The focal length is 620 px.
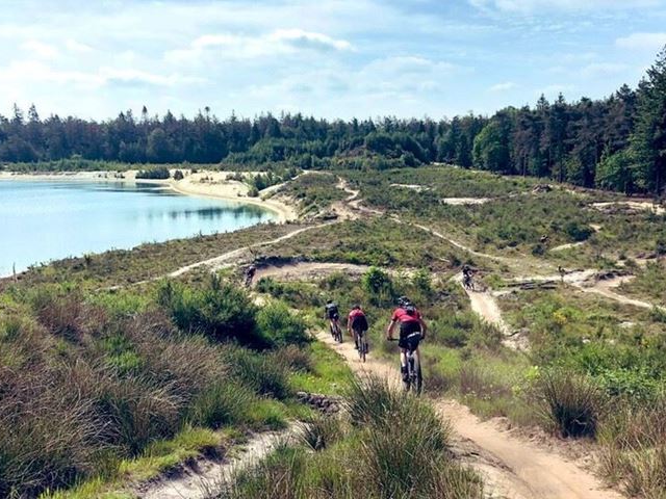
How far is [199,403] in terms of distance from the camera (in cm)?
893

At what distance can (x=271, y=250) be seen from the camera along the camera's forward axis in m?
39.7

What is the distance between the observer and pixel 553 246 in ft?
133

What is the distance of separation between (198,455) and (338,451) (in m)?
2.03

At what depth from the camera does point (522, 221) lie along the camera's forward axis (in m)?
48.9

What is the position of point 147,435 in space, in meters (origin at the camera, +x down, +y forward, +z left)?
(2.39, 7.94, 2.39)

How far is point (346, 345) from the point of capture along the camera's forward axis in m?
18.1

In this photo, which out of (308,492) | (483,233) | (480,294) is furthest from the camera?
(483,233)

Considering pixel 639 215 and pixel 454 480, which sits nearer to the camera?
pixel 454 480

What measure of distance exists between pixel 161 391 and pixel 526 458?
5110mm

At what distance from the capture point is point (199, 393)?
9.29 metres

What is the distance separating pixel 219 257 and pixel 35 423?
32105 mm

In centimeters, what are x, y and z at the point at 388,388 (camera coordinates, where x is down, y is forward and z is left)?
(192, 848, -77)

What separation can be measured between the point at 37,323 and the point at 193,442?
4.28 m

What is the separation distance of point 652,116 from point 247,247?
38626mm

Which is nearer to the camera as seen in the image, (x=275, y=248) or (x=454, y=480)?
(x=454, y=480)

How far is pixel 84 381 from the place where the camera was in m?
8.26

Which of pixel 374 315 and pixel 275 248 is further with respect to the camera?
pixel 275 248

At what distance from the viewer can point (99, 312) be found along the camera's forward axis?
472 inches

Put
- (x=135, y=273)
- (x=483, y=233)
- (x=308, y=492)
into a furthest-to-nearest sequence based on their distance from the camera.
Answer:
(x=483, y=233) > (x=135, y=273) > (x=308, y=492)

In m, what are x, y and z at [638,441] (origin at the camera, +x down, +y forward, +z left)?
(2.32, 7.38, -3.69)

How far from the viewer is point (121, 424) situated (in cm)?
793

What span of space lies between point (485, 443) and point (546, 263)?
2872 centimetres
